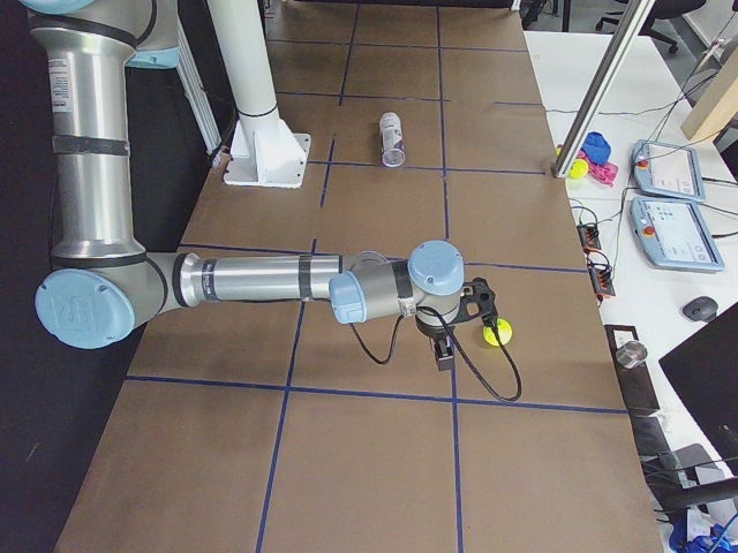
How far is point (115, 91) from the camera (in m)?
0.559
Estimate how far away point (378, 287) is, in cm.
59.7
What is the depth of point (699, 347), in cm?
88.8
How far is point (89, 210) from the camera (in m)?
0.563
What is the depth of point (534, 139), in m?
1.559
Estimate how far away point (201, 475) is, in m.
0.913
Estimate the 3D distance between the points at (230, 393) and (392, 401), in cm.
38.7
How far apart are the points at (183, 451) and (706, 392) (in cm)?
112.2
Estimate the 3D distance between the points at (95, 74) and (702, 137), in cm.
205.2
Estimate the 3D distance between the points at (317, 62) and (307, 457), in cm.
160.6
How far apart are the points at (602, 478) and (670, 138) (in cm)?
146.0
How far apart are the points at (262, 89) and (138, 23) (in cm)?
64.5
